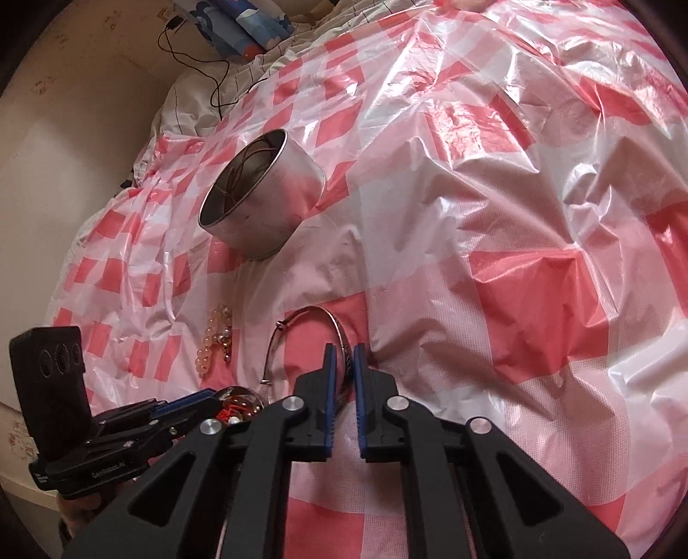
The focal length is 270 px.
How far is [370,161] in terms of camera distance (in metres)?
0.14

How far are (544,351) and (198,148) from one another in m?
0.76

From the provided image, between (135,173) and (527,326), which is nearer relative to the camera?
(527,326)

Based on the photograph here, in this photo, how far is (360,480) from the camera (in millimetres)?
89

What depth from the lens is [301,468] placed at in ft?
0.36

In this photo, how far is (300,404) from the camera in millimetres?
77

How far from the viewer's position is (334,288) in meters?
0.13

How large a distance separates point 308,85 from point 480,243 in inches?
15.13

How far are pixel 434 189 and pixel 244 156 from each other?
180 millimetres

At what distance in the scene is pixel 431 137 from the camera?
0.12 metres

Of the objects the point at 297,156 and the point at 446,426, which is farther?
the point at 297,156

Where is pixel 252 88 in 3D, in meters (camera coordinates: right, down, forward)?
(-0.223, -0.479, 0.468)

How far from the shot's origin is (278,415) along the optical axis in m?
0.07

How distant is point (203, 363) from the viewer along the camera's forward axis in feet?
0.66

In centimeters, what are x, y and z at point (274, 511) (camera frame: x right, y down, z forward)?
(-1.5, 4.7, 3.9)

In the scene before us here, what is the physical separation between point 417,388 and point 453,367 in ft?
0.06

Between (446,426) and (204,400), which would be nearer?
(446,426)

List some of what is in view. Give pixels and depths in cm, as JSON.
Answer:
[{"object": "tin", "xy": [262, 202], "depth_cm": 15.6}]
